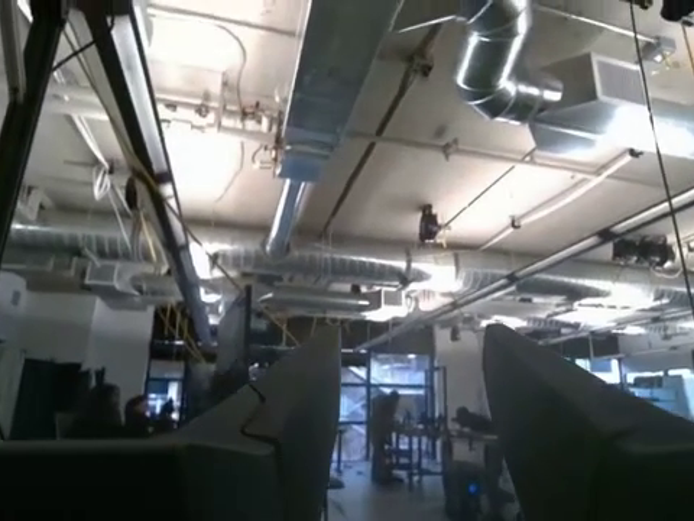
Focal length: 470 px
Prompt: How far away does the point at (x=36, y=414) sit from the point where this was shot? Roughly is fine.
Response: ~4.6m.

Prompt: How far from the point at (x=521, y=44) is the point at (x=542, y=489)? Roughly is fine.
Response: ~2.4m.

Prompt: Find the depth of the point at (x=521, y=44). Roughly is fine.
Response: ~2.1m.

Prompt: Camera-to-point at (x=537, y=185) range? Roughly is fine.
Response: ~3.8m.

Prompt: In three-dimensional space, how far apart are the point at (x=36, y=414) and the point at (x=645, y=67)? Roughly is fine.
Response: ~5.7m.

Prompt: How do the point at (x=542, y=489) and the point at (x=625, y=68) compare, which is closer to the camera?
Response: The point at (x=542, y=489).

